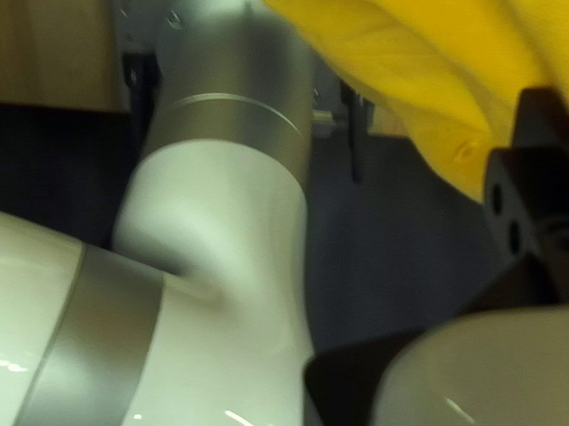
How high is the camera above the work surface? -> It's 449 mm up.
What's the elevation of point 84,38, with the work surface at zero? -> It's 0 mm up.
